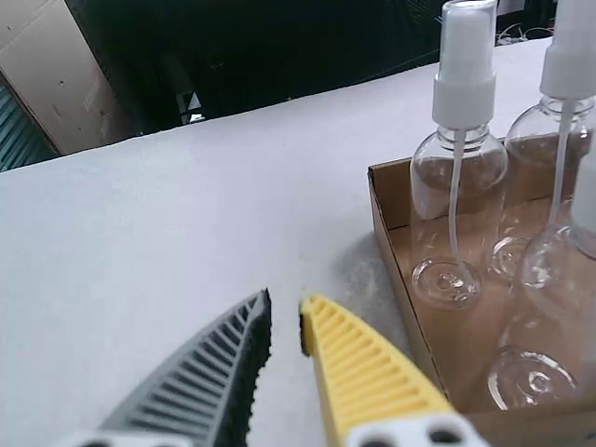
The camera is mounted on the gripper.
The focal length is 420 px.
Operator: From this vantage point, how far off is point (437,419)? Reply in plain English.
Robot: Roughly 7.8 centimetres.
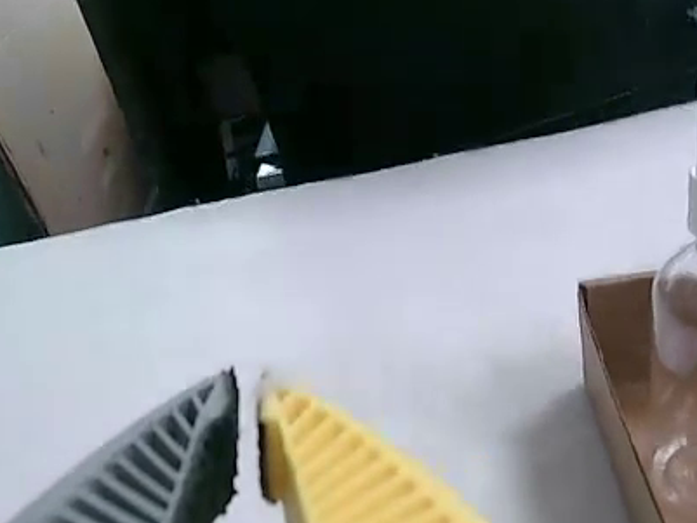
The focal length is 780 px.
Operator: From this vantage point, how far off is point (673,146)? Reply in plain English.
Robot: Roughly 53.6 centimetres.
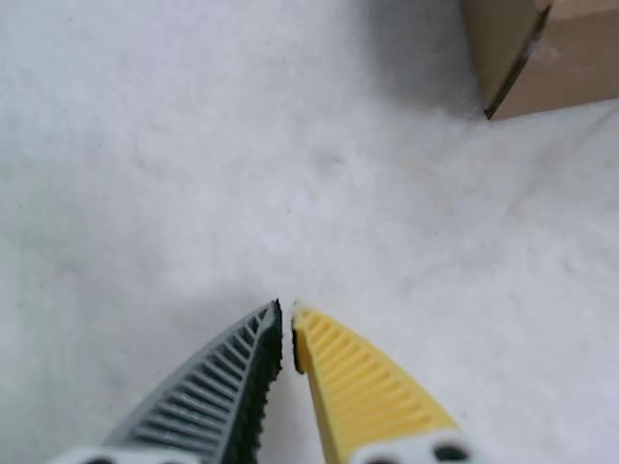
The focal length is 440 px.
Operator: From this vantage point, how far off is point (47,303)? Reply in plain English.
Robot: Roughly 18.7 centimetres.
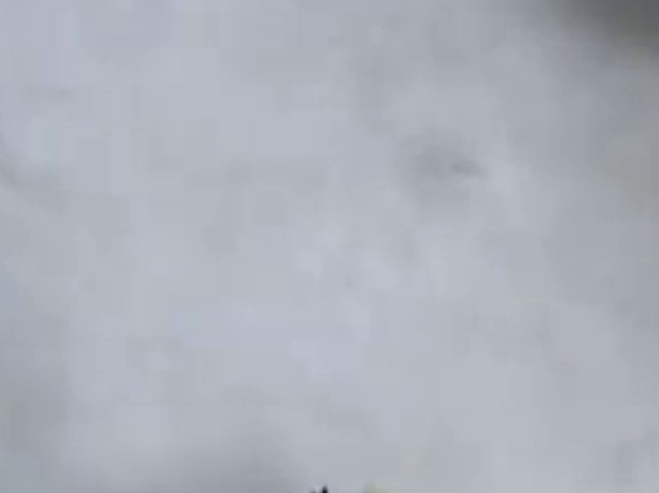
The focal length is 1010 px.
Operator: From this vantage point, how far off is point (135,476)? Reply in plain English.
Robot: Roughly 17.7 centimetres.
